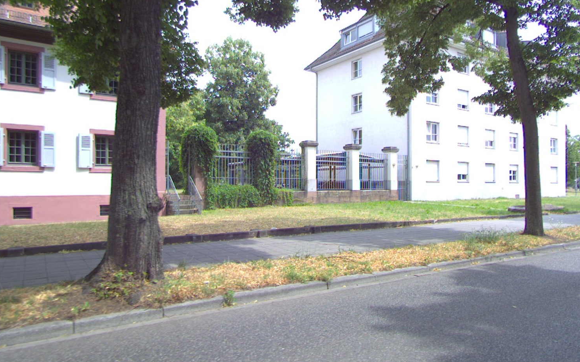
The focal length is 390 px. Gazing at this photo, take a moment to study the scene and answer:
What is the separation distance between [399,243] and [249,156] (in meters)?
13.0

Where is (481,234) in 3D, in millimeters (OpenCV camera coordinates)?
(4705, 1267, 9807)

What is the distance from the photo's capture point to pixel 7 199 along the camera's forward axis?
1396 centimetres

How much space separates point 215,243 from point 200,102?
3134cm

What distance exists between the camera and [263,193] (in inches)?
802

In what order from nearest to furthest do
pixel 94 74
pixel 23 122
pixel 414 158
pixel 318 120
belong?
pixel 94 74, pixel 23 122, pixel 414 158, pixel 318 120

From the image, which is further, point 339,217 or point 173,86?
point 339,217

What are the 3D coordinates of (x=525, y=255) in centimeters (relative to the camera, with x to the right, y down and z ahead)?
(485, 148, 828)

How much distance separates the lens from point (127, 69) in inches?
187

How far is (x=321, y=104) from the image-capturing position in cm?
3523

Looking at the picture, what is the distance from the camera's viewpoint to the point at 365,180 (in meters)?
26.3

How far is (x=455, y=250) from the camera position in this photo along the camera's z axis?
7834 millimetres

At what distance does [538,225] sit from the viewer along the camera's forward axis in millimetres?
12303

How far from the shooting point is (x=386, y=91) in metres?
12.4

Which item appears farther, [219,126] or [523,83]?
[219,126]

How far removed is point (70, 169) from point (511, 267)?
1538 cm

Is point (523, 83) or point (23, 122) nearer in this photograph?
point (523, 83)

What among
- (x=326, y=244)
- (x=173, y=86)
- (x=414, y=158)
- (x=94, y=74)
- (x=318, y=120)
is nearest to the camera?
(x=326, y=244)

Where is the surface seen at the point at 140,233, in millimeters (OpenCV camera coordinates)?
(-1839, 629, 4649)

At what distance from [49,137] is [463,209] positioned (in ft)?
59.3

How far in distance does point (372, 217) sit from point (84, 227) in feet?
28.8

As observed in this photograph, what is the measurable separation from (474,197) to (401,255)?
80.0 ft

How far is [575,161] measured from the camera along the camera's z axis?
70796 mm
